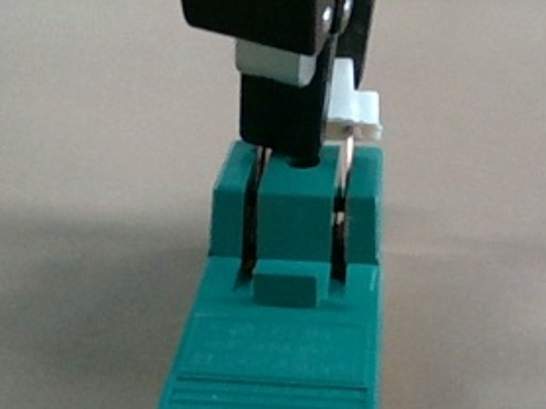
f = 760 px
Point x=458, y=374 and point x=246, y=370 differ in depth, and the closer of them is point x=246, y=370.
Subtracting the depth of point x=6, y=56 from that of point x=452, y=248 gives -17.2 cm.
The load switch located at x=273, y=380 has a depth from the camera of 15.3 cm.
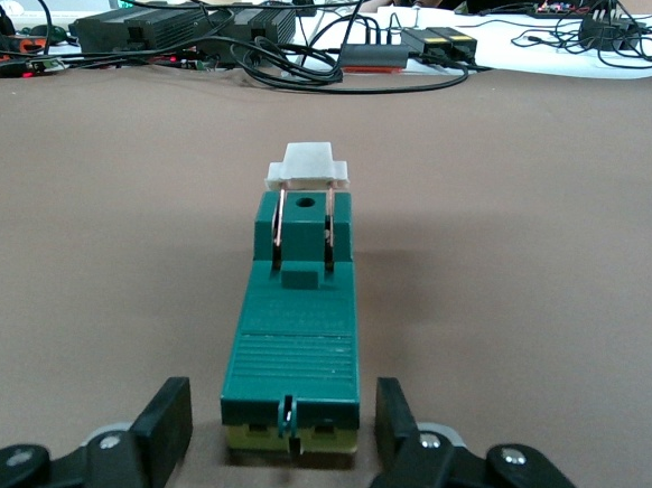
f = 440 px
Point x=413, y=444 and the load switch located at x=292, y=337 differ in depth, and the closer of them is point x=413, y=444.
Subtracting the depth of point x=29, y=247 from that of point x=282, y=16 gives 41.1 cm.
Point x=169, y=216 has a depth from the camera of 27.5 cm.
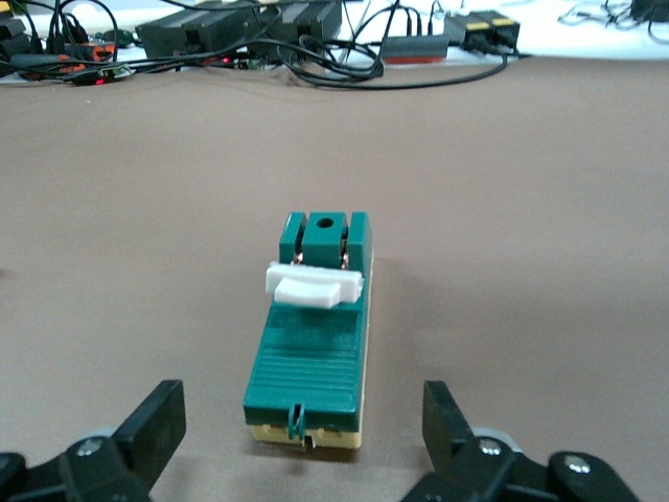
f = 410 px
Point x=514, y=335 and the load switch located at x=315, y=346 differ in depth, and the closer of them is the load switch located at x=315, y=346.
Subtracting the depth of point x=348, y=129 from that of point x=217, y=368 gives -20.6 cm.
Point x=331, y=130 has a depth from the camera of 40.4 cm.
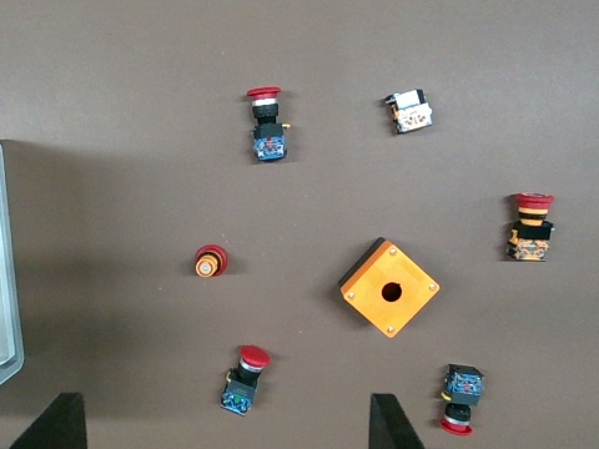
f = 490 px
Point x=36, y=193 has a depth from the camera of 55.8 cm.
